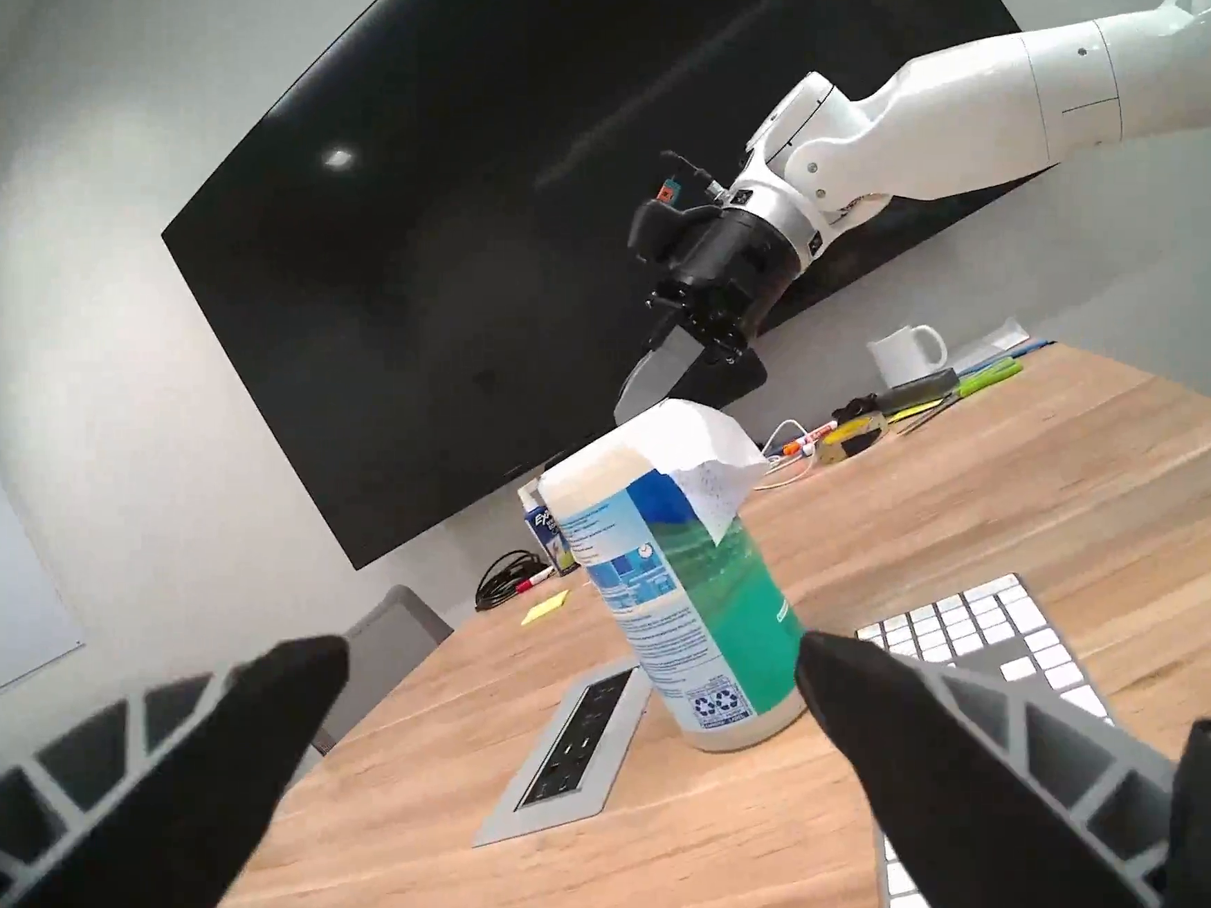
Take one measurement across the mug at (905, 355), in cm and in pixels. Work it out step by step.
Actual span ~ 11.5 cm
Opposite edges: (878, 368), (942, 338)
Span in the image = sqrt((942 - 878)**2 + (368 - 338)**2) = 71 px
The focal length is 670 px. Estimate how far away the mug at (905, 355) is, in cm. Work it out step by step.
Depth = focal length * actual span / span in the image = 670 * 11.5 / 71 = 108.5 cm
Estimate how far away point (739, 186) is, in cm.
46.0
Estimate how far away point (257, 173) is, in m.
1.387
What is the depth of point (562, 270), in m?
1.226
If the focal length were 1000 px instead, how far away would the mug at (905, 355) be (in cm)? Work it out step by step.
Depth = focal length * actual span / span in the image = 1000 * 11.5 / 71 = 162.0 cm
